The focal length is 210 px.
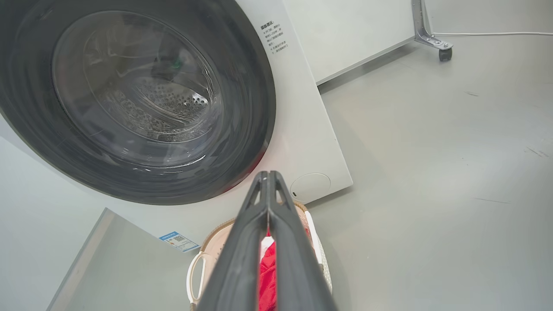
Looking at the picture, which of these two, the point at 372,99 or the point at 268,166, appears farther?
the point at 372,99

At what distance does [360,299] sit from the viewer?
0.438 metres

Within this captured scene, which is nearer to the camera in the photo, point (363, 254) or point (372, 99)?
point (363, 254)

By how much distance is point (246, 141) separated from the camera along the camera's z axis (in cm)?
44.5

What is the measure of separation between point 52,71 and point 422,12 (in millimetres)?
1211

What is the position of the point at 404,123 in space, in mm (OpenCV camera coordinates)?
(427, -166, 710)

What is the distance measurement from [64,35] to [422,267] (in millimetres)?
761

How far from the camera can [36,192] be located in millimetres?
898

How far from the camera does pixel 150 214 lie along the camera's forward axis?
58.2 cm

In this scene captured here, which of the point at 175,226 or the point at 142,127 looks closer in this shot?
the point at 142,127

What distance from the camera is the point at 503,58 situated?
0.692 m

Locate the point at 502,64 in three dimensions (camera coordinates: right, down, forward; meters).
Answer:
(0.758, -0.364, 0.677)

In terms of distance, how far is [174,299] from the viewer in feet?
2.234

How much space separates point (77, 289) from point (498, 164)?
1.623 metres

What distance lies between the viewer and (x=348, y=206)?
60.1 centimetres

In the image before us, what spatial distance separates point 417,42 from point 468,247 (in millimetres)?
1022

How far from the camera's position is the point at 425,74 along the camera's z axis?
830 millimetres

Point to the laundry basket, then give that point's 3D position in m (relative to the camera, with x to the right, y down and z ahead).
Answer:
(216, 236), at (-0.155, 0.162, 0.549)
